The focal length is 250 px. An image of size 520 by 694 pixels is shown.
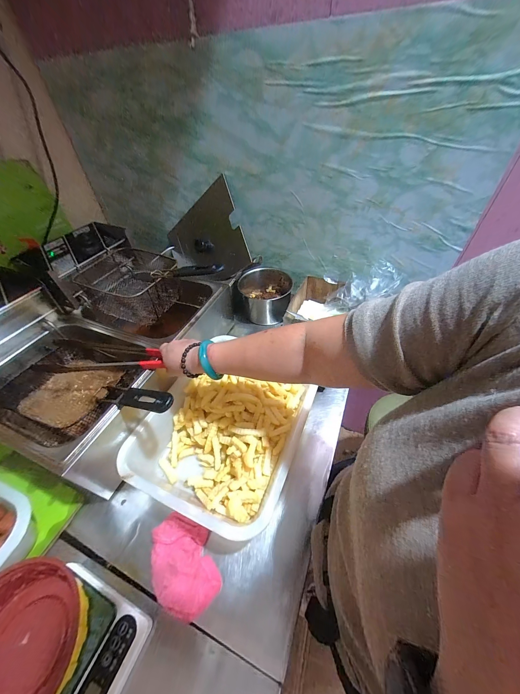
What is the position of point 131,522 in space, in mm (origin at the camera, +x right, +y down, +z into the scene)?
(-239, 325, 463)

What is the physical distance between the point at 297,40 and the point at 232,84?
172 millimetres

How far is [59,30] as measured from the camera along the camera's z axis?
598 millimetres

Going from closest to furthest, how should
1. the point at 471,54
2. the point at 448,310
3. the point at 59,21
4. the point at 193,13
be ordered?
the point at 448,310, the point at 471,54, the point at 193,13, the point at 59,21

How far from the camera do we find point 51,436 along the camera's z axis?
491 millimetres

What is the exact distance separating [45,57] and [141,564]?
46.92 inches

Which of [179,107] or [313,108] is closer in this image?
[313,108]

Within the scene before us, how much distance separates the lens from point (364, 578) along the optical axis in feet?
0.67

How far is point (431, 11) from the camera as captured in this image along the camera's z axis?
398 mm

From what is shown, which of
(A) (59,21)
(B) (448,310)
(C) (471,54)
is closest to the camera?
(B) (448,310)

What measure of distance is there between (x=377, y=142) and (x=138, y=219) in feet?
2.70

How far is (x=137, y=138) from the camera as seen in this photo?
2.420 ft

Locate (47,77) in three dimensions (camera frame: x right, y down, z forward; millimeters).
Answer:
(-578, -734, 679)

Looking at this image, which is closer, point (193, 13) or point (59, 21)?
point (193, 13)

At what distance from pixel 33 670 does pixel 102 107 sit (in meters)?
1.17

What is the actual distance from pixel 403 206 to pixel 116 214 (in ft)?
3.23

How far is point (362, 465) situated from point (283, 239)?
2.279ft

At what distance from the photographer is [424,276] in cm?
66.0

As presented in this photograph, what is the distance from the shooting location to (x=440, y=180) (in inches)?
21.10

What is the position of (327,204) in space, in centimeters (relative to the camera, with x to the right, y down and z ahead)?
(17.7, -37.4, 65.5)

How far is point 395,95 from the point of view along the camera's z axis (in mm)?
479

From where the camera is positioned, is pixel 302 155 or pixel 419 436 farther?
pixel 302 155

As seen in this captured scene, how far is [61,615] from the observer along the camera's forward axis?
357 mm
